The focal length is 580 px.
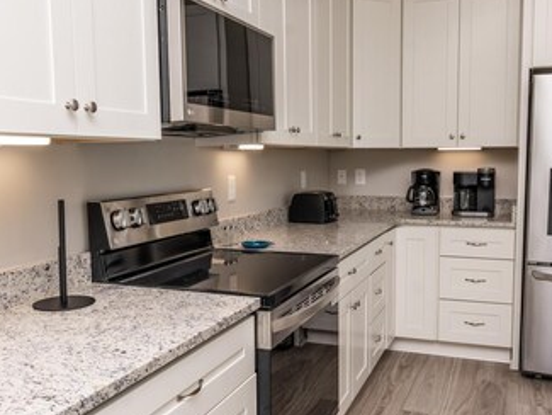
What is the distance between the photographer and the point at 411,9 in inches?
145

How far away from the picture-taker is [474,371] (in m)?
3.35

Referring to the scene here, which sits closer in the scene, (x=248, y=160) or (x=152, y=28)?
(x=152, y=28)

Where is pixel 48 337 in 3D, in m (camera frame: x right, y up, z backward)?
(-0.50, -0.29, -1.29)

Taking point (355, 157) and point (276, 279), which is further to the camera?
point (355, 157)

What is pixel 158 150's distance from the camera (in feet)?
7.32

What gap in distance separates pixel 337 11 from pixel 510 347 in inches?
88.0

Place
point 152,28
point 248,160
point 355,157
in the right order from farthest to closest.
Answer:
point 355,157
point 248,160
point 152,28

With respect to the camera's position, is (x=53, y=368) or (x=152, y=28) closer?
(x=53, y=368)

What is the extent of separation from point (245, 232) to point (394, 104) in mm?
1463

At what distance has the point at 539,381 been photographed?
3.18 meters

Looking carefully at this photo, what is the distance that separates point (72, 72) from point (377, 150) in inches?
121

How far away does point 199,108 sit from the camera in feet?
5.60

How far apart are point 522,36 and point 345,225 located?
1455 mm

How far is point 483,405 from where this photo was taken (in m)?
2.89

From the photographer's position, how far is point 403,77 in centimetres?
372

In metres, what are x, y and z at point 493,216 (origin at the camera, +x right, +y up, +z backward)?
(1.42, -0.06, -3.73)

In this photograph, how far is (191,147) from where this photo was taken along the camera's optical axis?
2.44 metres

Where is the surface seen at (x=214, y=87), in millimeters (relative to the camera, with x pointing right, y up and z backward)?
(-188, 369, -1789)

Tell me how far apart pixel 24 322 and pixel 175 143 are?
110cm

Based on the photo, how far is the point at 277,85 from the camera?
8.22 feet

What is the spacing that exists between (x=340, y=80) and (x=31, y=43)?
2.40 m

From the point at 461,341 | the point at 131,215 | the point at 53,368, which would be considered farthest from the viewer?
the point at 461,341
